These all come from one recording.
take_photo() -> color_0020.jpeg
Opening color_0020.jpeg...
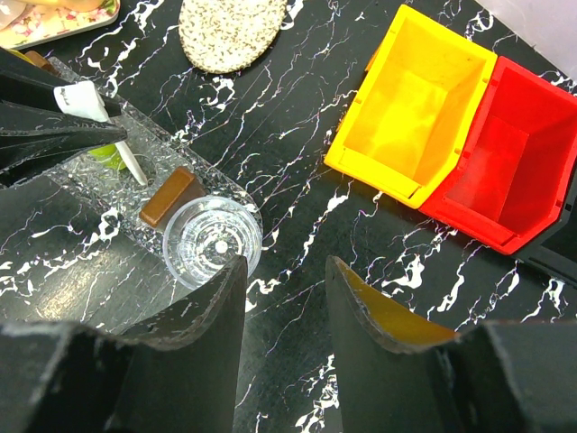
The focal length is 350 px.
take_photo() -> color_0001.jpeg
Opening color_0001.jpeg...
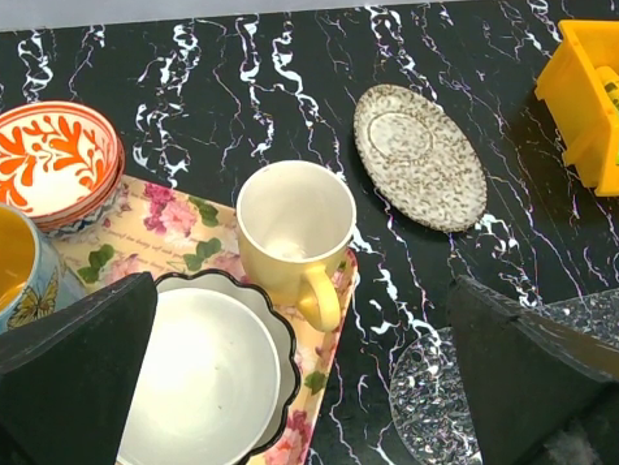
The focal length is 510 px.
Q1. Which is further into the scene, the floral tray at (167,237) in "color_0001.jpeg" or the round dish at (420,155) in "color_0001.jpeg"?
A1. The round dish

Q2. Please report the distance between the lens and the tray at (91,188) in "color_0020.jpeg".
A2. 14.9 inches

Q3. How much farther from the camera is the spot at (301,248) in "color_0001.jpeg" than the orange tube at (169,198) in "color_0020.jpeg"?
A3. 4.1 inches

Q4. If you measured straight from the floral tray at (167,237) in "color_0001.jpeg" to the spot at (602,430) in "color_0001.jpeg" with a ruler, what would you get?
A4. 15.6 inches

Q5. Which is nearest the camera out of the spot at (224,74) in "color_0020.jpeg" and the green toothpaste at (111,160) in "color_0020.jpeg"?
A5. The green toothpaste at (111,160) in "color_0020.jpeg"

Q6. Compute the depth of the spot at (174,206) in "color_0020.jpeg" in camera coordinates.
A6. 12.4 inches

